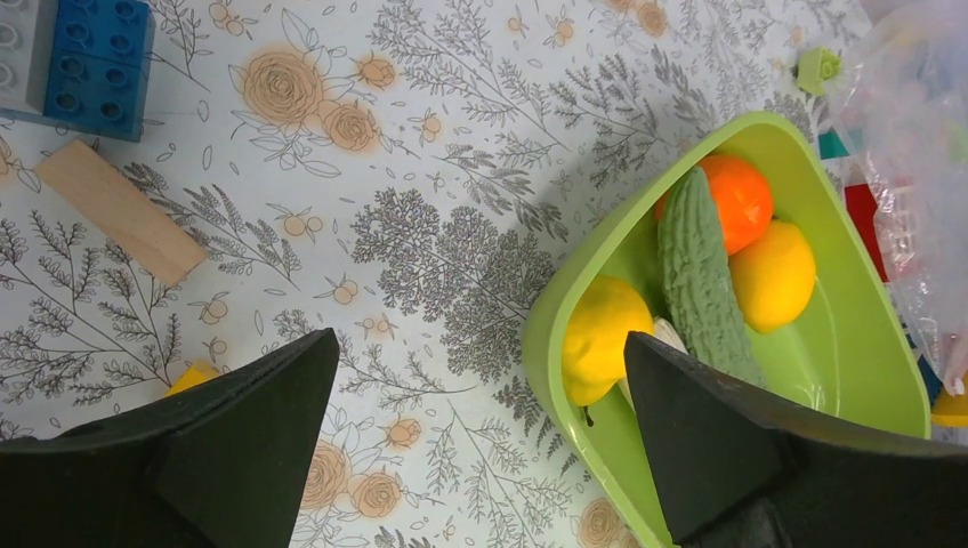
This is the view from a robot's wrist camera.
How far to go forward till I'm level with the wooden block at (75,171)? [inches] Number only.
3.9

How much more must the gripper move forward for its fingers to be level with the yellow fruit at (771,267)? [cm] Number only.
16.1

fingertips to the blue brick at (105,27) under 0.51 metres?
Yep

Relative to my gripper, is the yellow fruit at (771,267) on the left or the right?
right

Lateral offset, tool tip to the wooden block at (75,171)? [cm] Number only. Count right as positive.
-18.7

